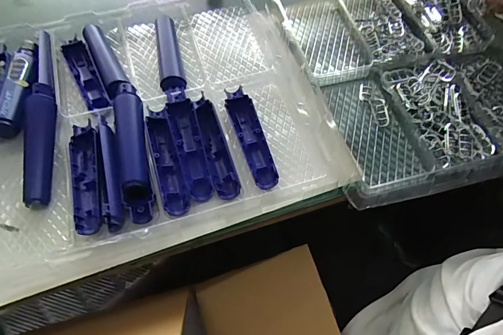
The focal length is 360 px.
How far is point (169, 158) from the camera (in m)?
0.463
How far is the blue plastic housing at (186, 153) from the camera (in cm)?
48.5
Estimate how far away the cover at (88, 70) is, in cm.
55.1
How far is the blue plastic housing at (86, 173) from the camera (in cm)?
45.9
